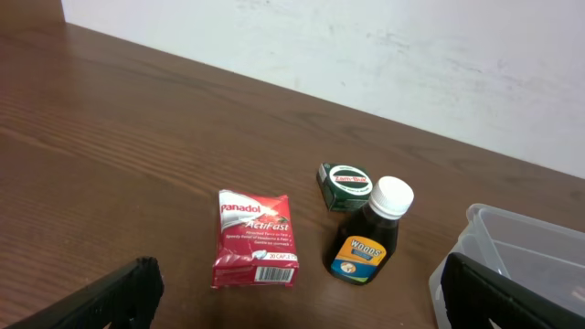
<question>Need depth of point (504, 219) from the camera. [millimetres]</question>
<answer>248 mm</answer>
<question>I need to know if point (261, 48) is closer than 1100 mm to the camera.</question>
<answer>yes</answer>
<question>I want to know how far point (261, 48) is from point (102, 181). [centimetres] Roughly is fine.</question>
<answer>40 cm</answer>
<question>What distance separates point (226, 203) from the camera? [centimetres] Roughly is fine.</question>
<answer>28 cm</answer>
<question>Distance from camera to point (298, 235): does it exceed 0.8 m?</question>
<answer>no</answer>
